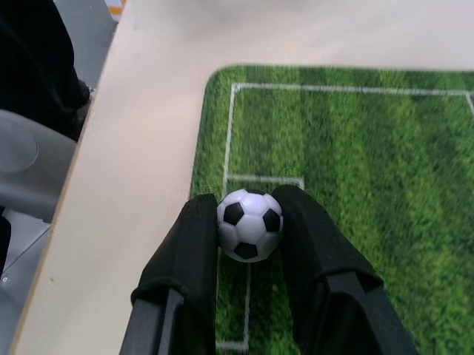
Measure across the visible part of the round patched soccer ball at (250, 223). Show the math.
Physical size ≈ 2.0 cm
Endpoints: (250, 192), (250, 262)
Size in pixels = 262 - 192 = 70 px
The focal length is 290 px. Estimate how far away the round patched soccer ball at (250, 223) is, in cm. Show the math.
Depth = focal length × physical size / size in pixels = 290 × 2.0 / 70 = 8.3 cm
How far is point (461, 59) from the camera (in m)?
0.14
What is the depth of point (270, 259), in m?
0.10
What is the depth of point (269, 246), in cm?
8.3
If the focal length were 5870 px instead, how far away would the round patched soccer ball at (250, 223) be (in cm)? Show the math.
Depth = focal length × physical size / size in pixels = 5870 × 2.0 / 70 = 167.7 cm
